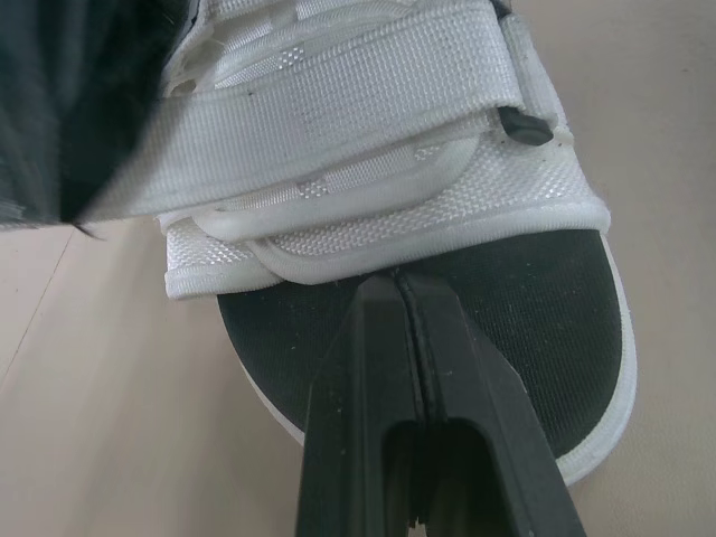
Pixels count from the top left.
* **the spot at pixel (568,374) distance from the spot at pixel (545,223) (meters):** 0.031
* **closest between the spot at pixel (568,374) and the spot at pixel (141,346):** spot at pixel (568,374)
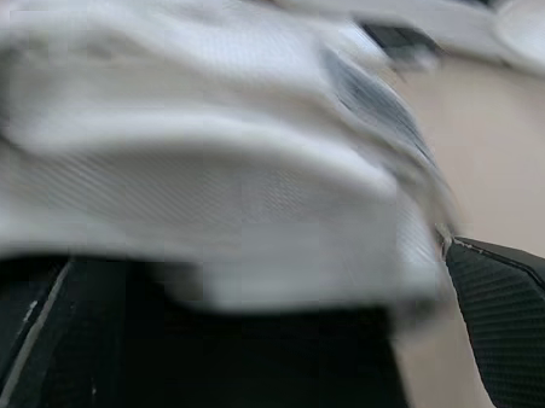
* **the spot at pixel (313,114) distance from the spot at pixel (141,188) (meters):** 0.034
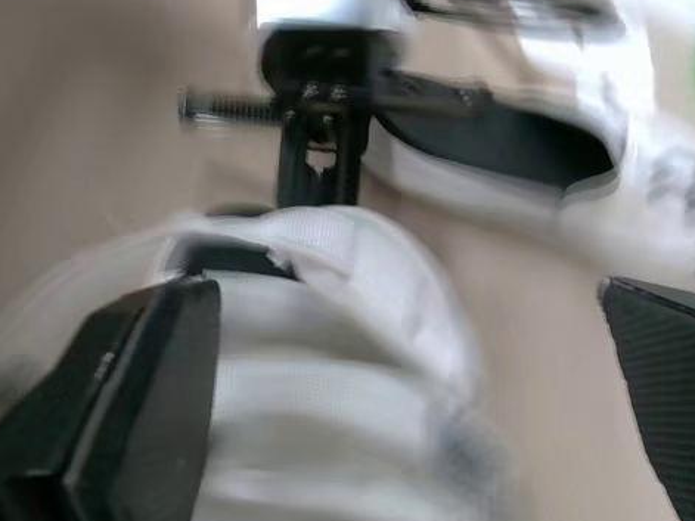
* **the spot at pixel (368,5) distance from the spot at pixel (676,505) (meters):** 0.158
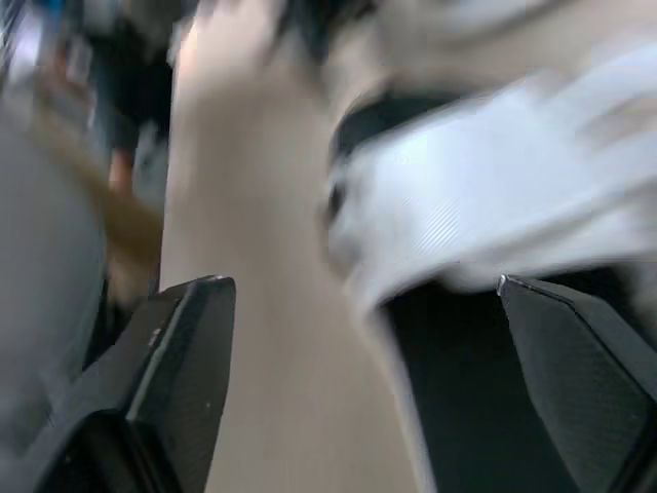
* **the spot at pixel (619,396) distance from the spot at pixel (575,332) (meters):** 0.013
